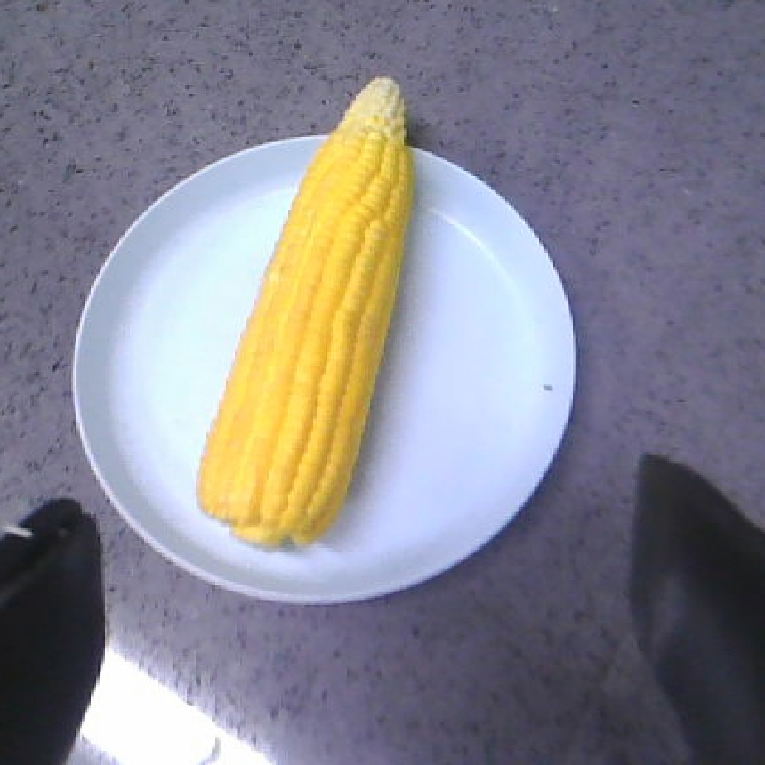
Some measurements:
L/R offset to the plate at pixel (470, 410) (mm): right: 39
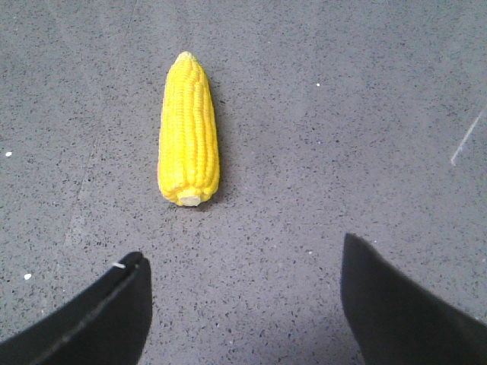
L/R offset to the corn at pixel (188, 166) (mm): left: 46
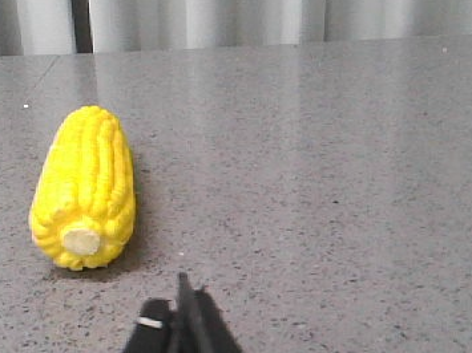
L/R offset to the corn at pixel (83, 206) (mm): left: 44
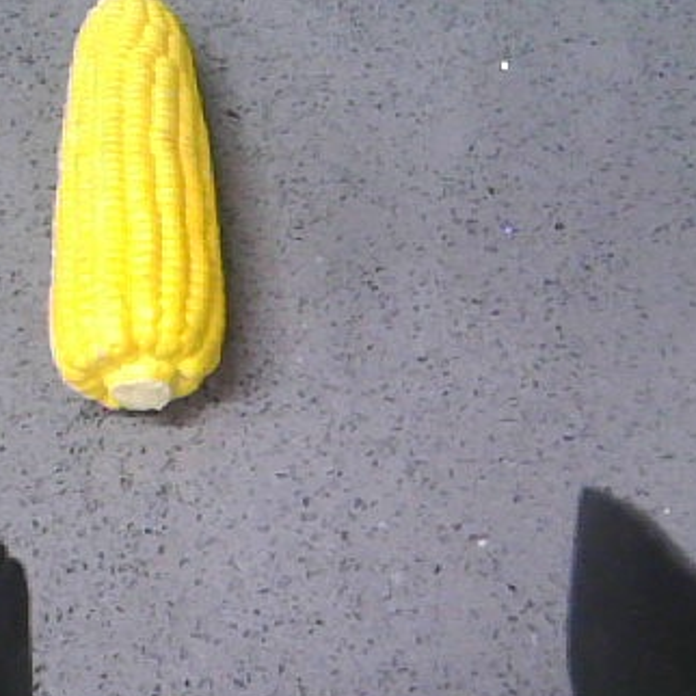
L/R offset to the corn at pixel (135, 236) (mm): left: 48
